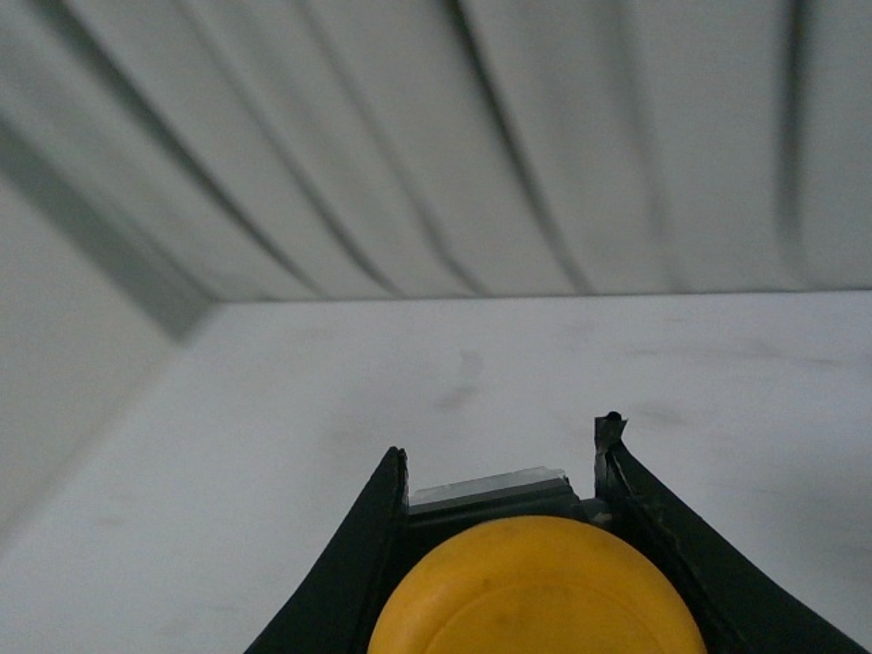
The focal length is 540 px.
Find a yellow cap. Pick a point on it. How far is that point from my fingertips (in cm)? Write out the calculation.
Where the fingertips would meet: at (479, 455), depth ≈ 10.0 cm
Yellow cap: at (532, 585), depth ≈ 6.0 cm
Forward = object depth - fingertip depth = 6.0 - 10.0 = -4.0 cm
Right of the fingertips ≈ 0.3 cm
Down from the fingertips ≈ 0.6 cm
Distance = sqrt(forward^2 + right^2 + down^2) = sqrt((-4.0)^2 + 0.3^2 + 0.6^2) = 4.1 cm
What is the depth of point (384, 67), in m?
0.36
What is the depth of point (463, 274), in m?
0.54
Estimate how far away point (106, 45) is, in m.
0.45
